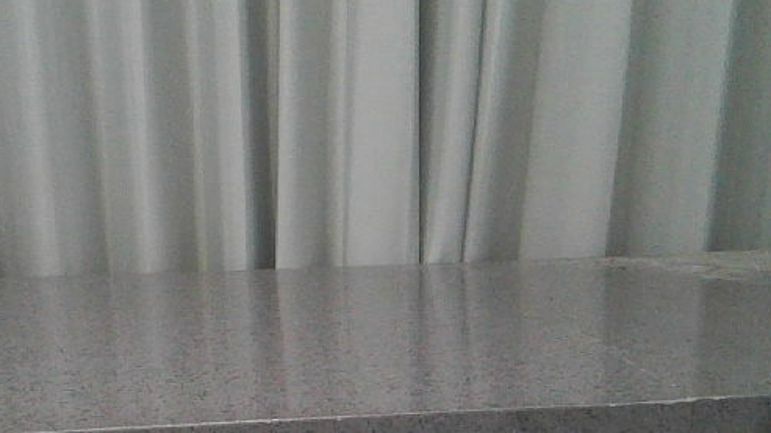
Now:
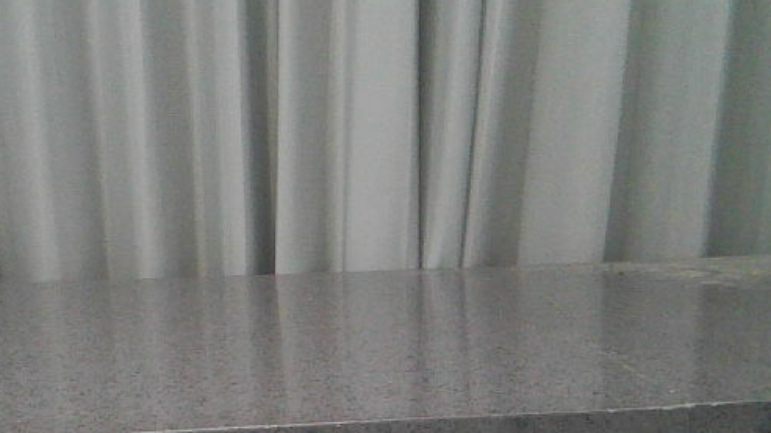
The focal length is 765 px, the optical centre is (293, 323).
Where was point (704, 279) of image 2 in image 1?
[706, 273]
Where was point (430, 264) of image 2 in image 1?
[431, 259]
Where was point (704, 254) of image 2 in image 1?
[706, 248]
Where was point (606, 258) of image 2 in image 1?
[607, 253]
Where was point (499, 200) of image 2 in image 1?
[500, 196]
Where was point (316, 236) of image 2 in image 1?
[317, 232]
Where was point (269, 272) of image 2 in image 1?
[270, 267]
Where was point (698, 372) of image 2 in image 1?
[699, 367]
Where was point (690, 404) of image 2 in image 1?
[691, 398]
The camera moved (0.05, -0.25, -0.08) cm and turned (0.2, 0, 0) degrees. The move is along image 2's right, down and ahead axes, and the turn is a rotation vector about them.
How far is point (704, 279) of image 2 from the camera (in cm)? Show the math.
Match in image 1: (706, 273)
Lens distortion: small
Corrected for the turn = (706, 273) rotated by (-0.2, 0, 0) degrees = (706, 276)
Shift in y = 276 − 279 = -3 px, too small to triangulate
Estimated depth ≈ 100.6 cm
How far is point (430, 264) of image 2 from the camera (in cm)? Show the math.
Match in image 1: (431, 259)
Lens distortion: small
Corrected for the turn = (431, 259) rotated by (-0.2, 0, 0) degrees = (431, 262)
Shift in y = 262 − 264 = -2 px, too small to triangulate
Estimated depth ≈ 116.5 cm
